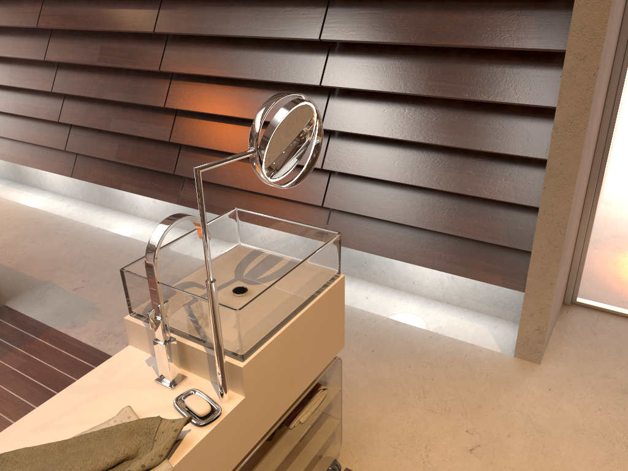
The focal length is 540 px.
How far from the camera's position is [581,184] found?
1.97 m

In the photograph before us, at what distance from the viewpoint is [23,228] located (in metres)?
3.40

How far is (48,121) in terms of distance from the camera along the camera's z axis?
3674 mm

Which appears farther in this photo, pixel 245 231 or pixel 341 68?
pixel 341 68

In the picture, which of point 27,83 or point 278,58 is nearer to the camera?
point 278,58

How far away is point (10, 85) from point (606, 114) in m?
3.53

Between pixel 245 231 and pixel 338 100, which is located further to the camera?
pixel 338 100

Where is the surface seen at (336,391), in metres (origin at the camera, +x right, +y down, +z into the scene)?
(0.06, 0.45, 1.56)

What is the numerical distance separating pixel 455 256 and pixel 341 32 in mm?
1061

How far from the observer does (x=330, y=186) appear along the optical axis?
2597mm

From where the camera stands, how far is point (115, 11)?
2.91 m

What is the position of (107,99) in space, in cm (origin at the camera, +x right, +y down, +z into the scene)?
(-120, -79, 314)

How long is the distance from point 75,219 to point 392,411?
2.68 metres

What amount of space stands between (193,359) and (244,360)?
14cm

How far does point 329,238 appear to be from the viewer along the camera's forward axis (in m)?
1.38

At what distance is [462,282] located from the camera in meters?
2.57

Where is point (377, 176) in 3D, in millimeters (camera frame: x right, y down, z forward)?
(279, -260, 2388)

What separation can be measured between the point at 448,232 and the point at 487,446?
88 cm

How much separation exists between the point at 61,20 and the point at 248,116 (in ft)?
4.56

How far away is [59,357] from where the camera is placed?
2228 millimetres

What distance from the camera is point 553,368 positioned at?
6.90ft

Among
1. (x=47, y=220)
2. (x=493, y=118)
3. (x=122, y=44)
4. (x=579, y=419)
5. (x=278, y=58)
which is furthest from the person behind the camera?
(x=47, y=220)

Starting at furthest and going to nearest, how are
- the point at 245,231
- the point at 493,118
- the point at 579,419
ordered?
the point at 493,118 → the point at 579,419 → the point at 245,231
